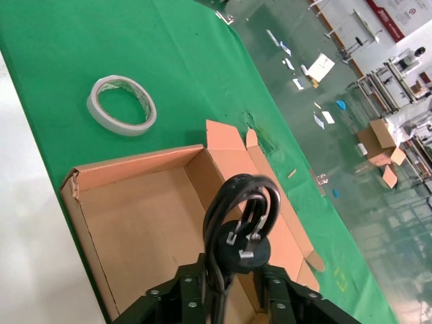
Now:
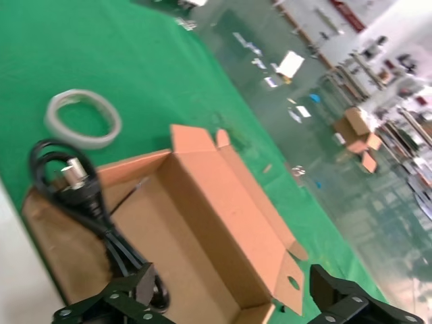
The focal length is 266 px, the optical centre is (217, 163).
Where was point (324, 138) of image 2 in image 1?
[346, 146]
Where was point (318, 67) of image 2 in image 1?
[349, 73]
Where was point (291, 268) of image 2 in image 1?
[307, 277]
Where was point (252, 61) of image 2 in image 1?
[283, 61]
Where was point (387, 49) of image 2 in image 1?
[423, 61]
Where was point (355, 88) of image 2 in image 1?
[384, 99]
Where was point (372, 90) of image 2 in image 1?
[403, 102]
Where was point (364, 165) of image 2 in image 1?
[385, 179]
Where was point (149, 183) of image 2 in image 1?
[178, 176]
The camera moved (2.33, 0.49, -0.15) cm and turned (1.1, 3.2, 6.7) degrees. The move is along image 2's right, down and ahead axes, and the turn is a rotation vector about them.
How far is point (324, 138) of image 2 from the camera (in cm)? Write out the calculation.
In image 1: (346, 146)
Lens distortion: small
With the camera's turn undone = (346, 146) rotated by (-1.1, -3.2, -6.7) degrees = (326, 138)
Disparity in x = 326 − 324 = 2 px, too small to triangulate
Depth by eye ≈ 387.4 cm
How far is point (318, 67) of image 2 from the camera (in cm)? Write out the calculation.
In image 1: (349, 73)
Lens distortion: small
With the camera's turn undone = (349, 73) rotated by (-1.1, -3.2, -6.7) degrees = (320, 67)
Disparity in x = 320 − 318 = 2 px, too small to triangulate
Depth by eye ≈ 627.7 cm
